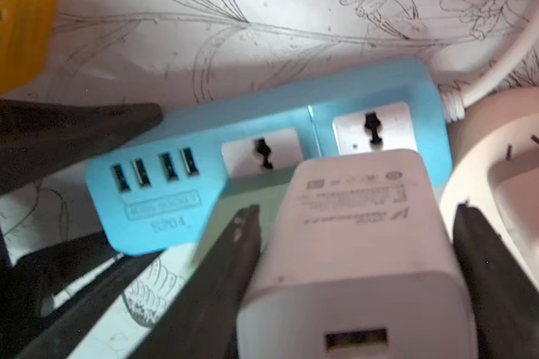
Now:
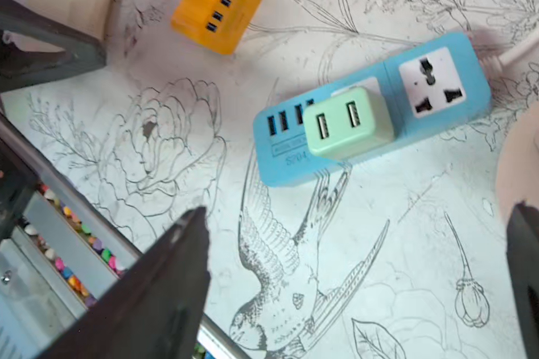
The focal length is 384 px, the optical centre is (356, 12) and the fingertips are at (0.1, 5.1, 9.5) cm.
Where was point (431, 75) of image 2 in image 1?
[378, 135]
